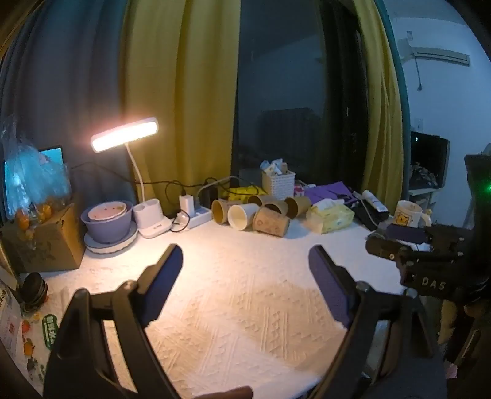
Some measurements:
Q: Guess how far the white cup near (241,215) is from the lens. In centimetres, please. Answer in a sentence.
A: The white cup near (241,215) appears at a camera distance of 51.8 cm.
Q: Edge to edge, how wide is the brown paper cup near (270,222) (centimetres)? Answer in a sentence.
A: A grasp on the brown paper cup near (270,222) requires a jaw opening of about 6.1 cm.
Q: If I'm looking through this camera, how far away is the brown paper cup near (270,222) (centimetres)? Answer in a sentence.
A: The brown paper cup near (270,222) is at a depth of 47.9 cm.
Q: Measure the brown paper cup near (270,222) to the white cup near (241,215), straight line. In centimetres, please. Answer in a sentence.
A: The estimated distance from the white cup near (241,215) to the brown paper cup near (270,222) is 8.6 cm.
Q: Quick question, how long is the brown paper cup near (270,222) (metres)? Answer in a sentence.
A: The estimated length of the brown paper cup near (270,222) is 0.093 m.
